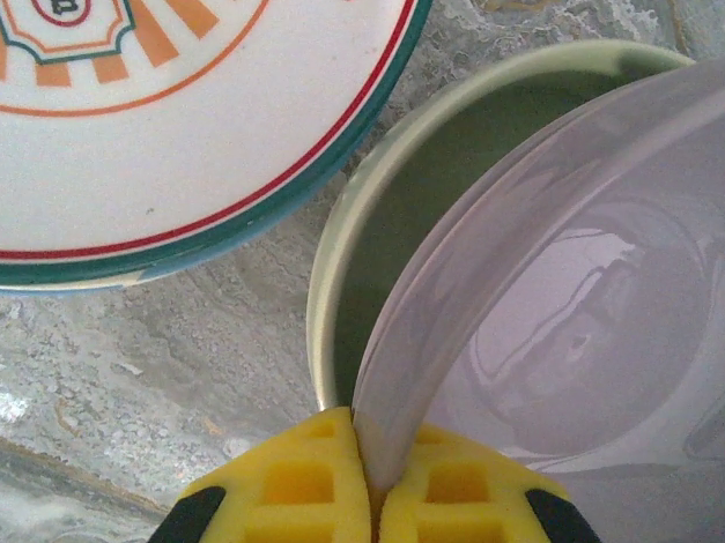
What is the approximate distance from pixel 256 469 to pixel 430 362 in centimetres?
3.1

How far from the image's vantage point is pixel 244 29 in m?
0.120

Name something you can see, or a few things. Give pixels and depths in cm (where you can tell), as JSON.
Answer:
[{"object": "pale green bowl", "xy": [398, 212]}, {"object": "lavender bowl", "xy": [571, 317], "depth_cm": 13.0}, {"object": "patterned plate", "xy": [167, 143], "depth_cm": 11.9}]

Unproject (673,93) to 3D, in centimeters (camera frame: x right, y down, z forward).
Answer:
(4.8, -2.7, 6.8)

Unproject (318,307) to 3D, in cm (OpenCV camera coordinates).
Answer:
(-1.1, 0.9, 11.9)

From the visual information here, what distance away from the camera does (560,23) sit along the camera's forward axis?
175mm

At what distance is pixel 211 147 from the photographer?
0.120 meters

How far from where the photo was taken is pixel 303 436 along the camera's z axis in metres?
0.079

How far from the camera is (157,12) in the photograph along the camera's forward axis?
11.5cm

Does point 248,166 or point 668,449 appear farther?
point 668,449

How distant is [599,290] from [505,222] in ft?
0.247

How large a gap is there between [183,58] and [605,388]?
156 mm

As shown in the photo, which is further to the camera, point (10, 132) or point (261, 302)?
point (261, 302)

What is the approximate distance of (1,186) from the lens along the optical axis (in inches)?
4.29

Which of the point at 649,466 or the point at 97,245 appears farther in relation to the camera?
the point at 649,466

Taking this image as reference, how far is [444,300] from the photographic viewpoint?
7.1 cm

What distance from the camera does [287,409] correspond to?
0.612 ft

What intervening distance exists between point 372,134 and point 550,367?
3.96 inches
